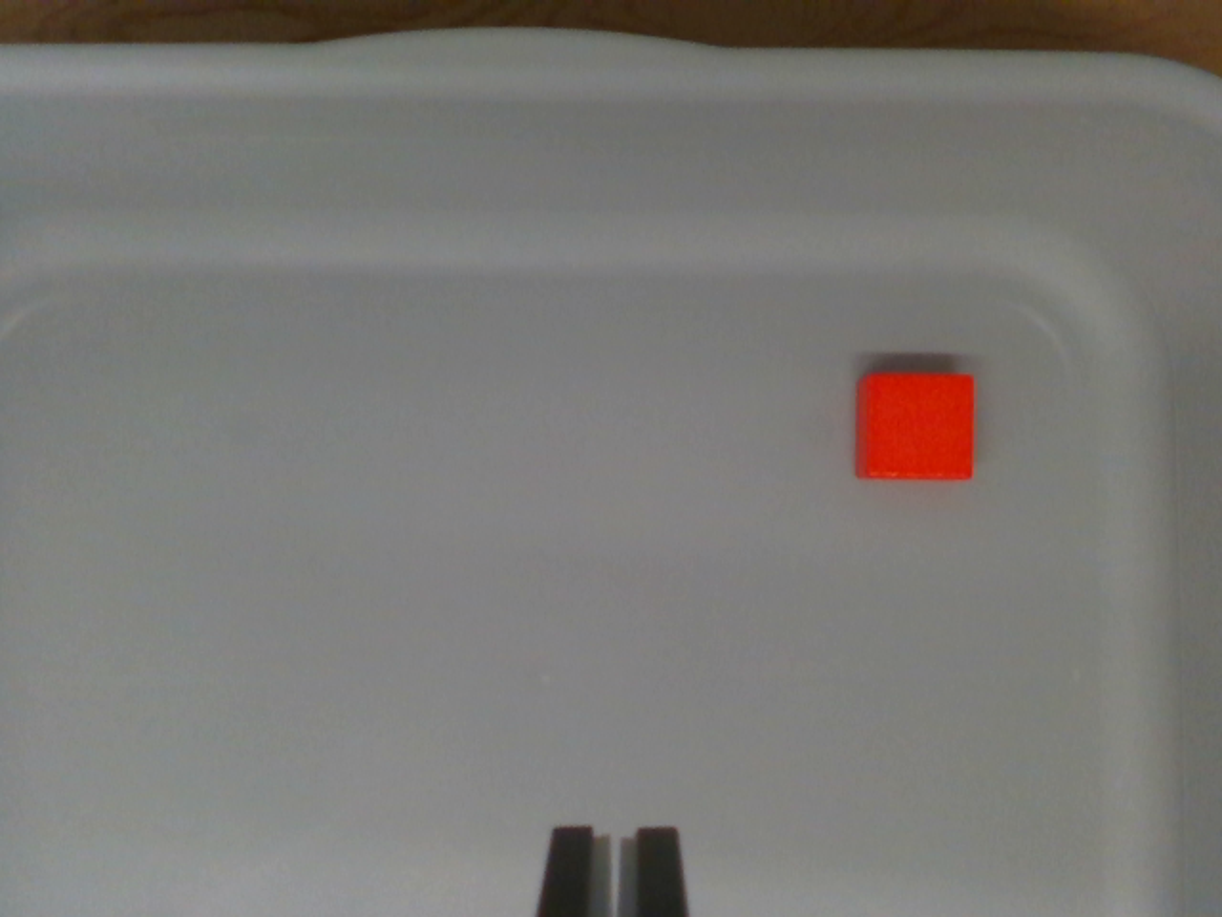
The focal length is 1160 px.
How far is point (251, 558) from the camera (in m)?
0.500
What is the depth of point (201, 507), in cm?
50.1
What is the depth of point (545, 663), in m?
0.502
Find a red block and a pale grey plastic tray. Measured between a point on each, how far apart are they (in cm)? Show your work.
Red block: at (913, 415), depth: about 49.2 cm
Pale grey plastic tray: at (443, 530), depth: about 50.4 cm
Offset across the image: about 20.6 cm
Depth offset = 50.4 - 49.2 = 1.2 cm
Distance = sqrt(offset across the image^2 + depth offset^2) = sqrt(20.6^2 + 1.2^2) = 20.6 cm
